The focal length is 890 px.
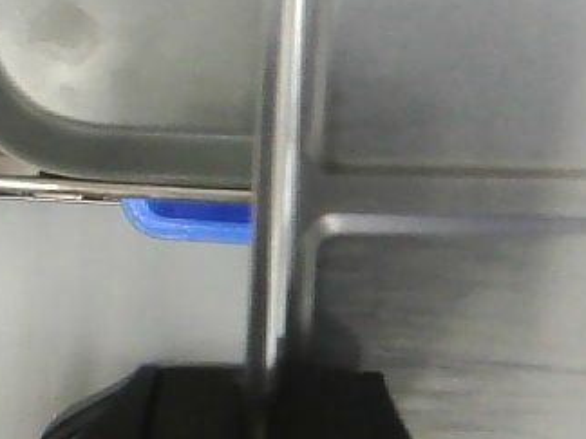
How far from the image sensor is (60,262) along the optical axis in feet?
2.998

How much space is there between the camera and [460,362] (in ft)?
0.442

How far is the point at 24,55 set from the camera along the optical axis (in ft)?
0.713

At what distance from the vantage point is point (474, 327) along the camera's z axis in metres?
0.134

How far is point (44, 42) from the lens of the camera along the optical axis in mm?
217

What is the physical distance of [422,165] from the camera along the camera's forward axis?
0.127 metres

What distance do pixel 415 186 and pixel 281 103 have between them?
0.023 m

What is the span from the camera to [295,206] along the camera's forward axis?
0.123m

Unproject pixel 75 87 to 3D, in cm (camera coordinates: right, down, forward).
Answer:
(-5.4, -3.3, 22.1)

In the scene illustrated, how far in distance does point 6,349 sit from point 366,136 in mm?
863

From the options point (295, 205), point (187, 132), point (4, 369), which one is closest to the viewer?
point (295, 205)

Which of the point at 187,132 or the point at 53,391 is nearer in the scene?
the point at 187,132

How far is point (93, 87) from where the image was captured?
22.1 cm

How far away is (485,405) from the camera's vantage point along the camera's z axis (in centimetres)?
13.7

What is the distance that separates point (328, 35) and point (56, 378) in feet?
2.875

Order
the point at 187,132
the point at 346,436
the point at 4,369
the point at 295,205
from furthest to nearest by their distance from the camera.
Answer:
the point at 4,369 > the point at 187,132 > the point at 295,205 > the point at 346,436

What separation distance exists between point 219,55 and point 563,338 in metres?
0.123

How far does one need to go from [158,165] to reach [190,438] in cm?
13.5

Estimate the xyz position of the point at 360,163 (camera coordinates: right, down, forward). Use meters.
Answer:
(0.009, -0.008, 0.126)

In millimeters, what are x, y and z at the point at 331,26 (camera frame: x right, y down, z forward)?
(5, -26, 120)
